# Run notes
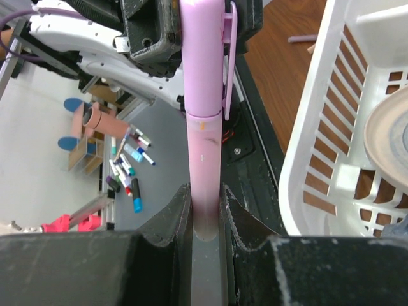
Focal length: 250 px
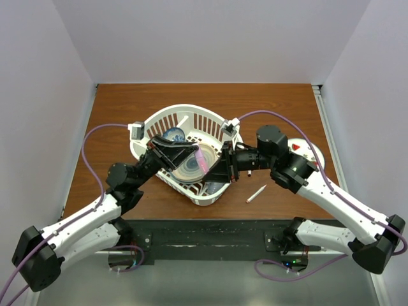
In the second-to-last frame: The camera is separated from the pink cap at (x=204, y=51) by 8 centimeters.
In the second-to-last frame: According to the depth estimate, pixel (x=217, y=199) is 12 centimeters from the camera.
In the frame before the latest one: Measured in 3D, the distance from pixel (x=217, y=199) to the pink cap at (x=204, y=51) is 7 centimeters.
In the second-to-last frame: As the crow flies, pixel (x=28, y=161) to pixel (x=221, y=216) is 248 centimeters.
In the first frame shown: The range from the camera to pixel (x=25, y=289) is 3 centimeters.
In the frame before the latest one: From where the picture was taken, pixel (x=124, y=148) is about 82 centimeters away.
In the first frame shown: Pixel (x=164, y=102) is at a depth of 76 centimeters.
